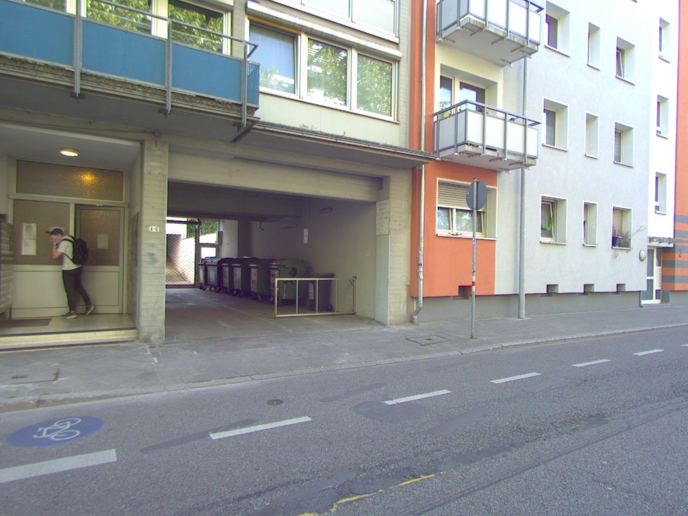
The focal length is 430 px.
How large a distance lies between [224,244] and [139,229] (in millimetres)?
13404

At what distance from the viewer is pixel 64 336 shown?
706 centimetres

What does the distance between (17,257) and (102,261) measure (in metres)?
1.48

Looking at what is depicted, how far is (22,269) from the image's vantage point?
28.1ft

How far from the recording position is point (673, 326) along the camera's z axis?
11.4 metres

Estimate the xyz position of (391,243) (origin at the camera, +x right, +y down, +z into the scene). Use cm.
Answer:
(112, -32, 1014)

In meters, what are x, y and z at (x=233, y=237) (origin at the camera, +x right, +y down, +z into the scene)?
(-4.96, -0.88, 19.32)

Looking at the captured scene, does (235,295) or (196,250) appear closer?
(235,295)

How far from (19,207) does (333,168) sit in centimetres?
640

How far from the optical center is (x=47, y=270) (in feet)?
28.8

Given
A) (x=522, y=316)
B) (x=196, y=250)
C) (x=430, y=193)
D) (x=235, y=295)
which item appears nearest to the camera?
(x=430, y=193)

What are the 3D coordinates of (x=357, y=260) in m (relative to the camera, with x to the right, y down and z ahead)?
(0.36, 0.05, 11.42)

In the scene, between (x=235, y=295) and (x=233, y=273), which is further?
(x=233, y=273)

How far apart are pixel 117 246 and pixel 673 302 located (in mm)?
19236

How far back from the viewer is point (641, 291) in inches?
662

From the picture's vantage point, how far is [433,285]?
10.6 m

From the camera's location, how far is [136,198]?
7.49 metres

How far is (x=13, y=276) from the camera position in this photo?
8.47 m

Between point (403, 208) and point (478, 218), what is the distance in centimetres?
282

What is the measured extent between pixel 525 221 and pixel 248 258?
954 cm

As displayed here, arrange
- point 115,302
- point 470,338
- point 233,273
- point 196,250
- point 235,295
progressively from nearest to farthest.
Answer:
point 470,338 → point 115,302 → point 235,295 → point 233,273 → point 196,250

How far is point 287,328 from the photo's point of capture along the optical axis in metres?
8.81

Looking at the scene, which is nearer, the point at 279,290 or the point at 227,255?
the point at 279,290
